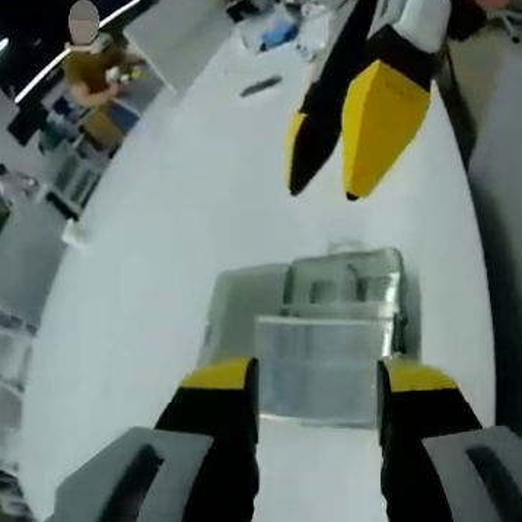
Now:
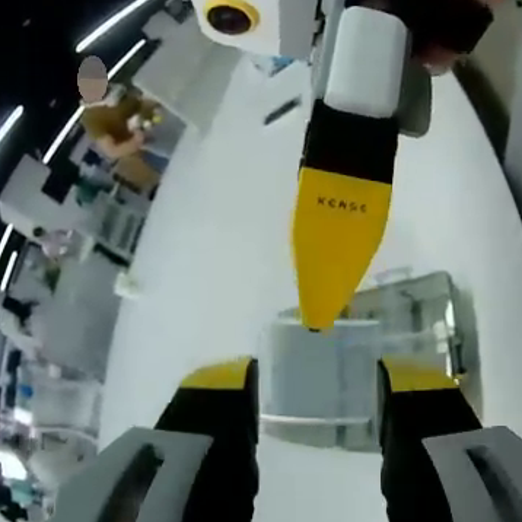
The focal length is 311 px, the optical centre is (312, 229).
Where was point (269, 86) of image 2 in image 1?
[252, 62]
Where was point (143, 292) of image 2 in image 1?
[91, 242]
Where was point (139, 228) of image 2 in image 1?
[94, 183]
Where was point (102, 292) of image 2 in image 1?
[48, 240]
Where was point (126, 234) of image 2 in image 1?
[80, 187]
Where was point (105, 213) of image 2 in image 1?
[64, 164]
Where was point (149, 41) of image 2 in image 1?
[145, 0]
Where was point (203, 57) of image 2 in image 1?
[195, 25]
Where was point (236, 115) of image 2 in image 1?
[215, 85]
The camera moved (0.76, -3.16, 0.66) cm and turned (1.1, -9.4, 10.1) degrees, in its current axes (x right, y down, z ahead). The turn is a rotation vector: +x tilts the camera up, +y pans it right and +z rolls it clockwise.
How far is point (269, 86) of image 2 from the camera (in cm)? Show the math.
In image 1: (252, 62)
Lens distortion: too large to triangulate
Estimated depth ≈ 90.1 cm
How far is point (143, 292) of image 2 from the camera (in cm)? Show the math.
In image 1: (91, 242)
Lens distortion: too large to triangulate
Estimated depth ≈ 83.3 cm
